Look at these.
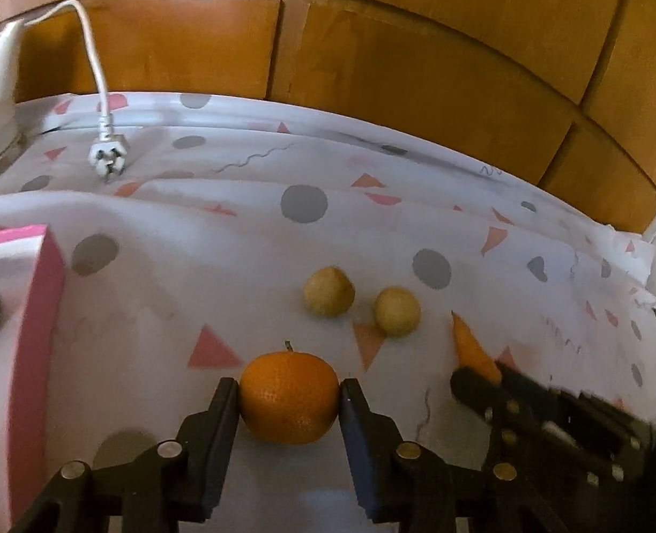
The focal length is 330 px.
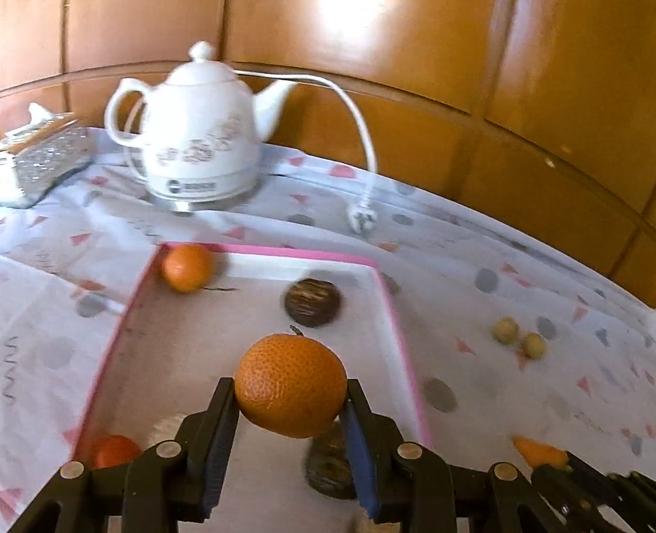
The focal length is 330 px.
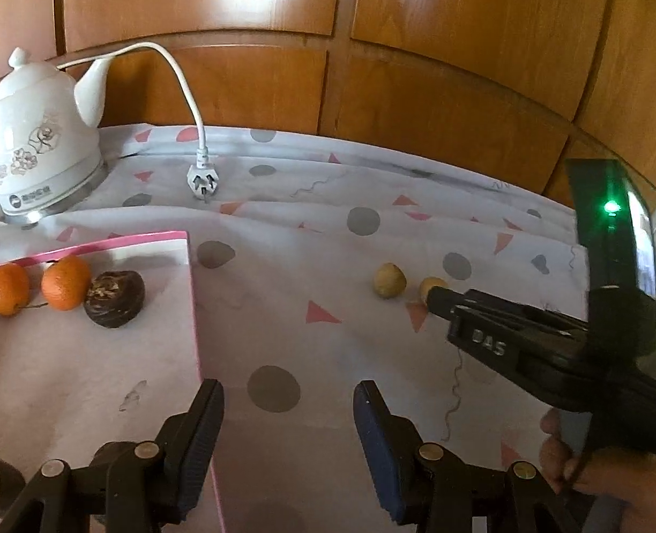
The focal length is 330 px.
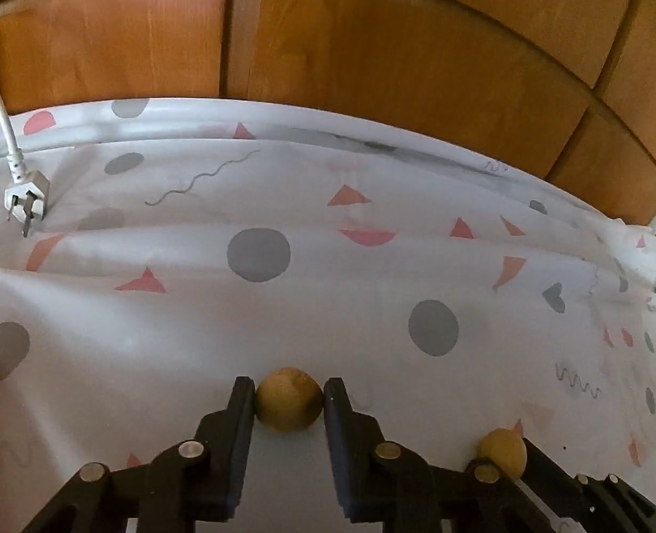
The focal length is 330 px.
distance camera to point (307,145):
24.4 centimeters.
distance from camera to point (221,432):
7.9 centimeters.
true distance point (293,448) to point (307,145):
21.0 centimeters.
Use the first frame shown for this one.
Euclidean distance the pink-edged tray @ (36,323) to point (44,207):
10.7 centimeters.
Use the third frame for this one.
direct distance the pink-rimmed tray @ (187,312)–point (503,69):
47.2 centimeters.
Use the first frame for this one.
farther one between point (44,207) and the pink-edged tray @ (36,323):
Point (44,207).
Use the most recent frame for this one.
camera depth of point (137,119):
20.7 centimeters.
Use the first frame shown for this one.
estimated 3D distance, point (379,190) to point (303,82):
14.9 centimeters.
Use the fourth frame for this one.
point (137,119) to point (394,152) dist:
22.0 centimeters.
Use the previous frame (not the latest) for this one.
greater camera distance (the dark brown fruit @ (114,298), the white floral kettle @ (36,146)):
The white floral kettle.
